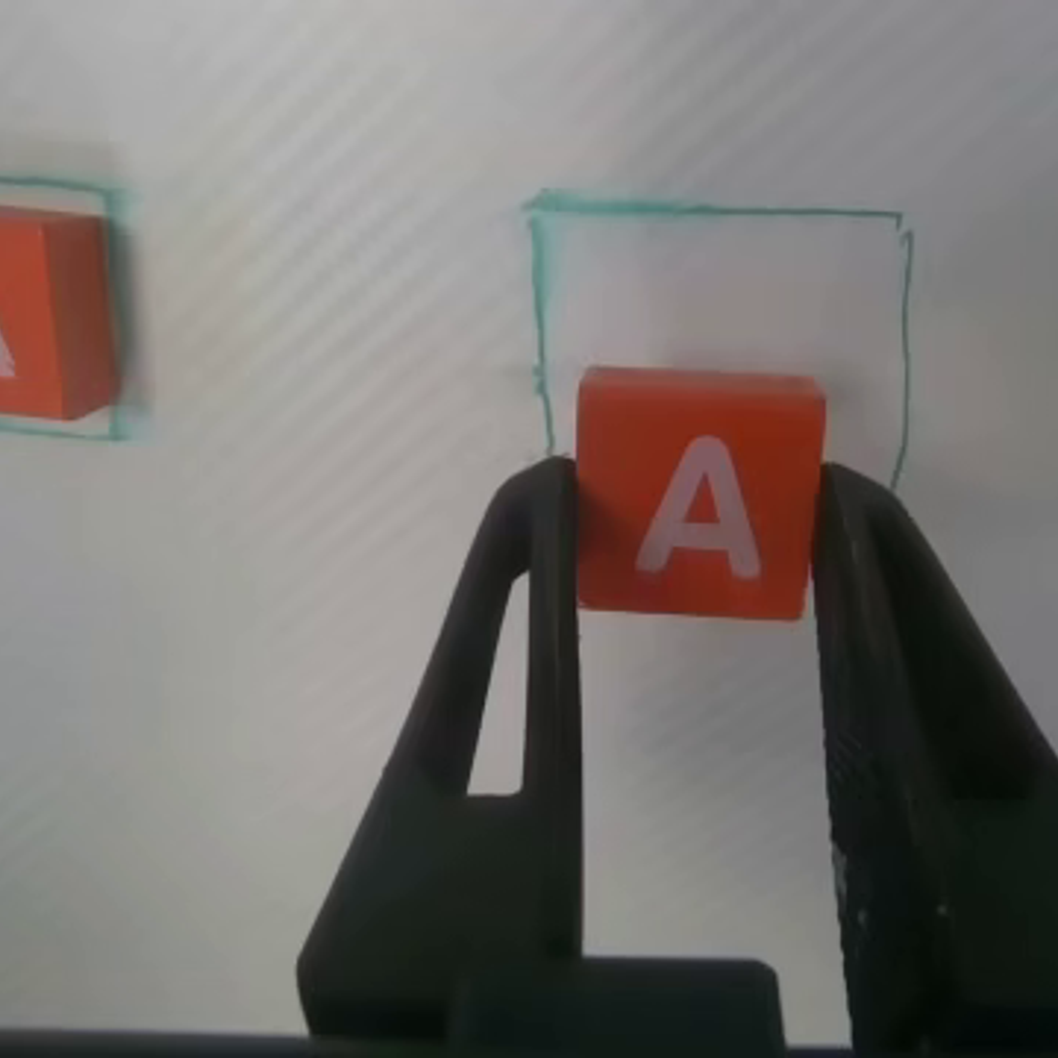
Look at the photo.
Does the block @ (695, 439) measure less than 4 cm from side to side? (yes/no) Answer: Yes
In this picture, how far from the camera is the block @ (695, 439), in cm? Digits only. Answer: 11.5
